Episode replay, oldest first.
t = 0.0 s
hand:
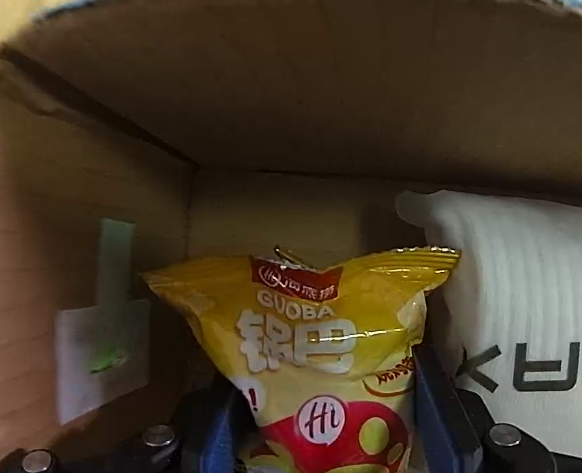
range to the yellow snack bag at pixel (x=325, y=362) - 9.4 cm
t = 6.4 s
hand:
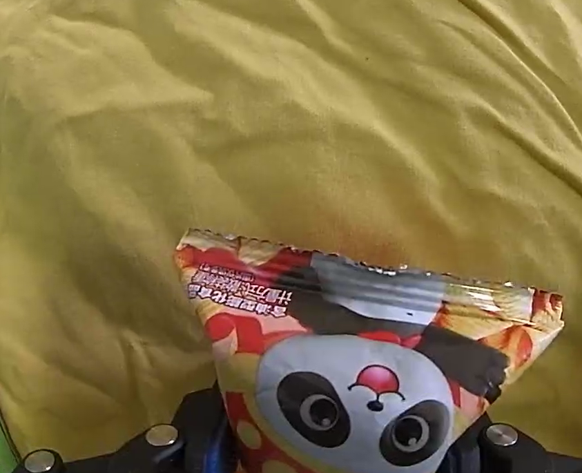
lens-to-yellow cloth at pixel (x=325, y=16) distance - 9.6 cm
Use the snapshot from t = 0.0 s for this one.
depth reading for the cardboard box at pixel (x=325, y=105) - 8.8 cm
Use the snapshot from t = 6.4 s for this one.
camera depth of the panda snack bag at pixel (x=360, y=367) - 7.5 cm
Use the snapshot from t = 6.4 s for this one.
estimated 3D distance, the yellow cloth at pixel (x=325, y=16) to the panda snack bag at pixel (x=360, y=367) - 8.2 cm
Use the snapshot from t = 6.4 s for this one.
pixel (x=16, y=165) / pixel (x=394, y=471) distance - 12.4 cm
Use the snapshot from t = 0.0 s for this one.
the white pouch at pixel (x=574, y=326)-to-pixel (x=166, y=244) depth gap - 5.5 cm
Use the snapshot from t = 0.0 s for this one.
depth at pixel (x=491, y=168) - 11.7 cm
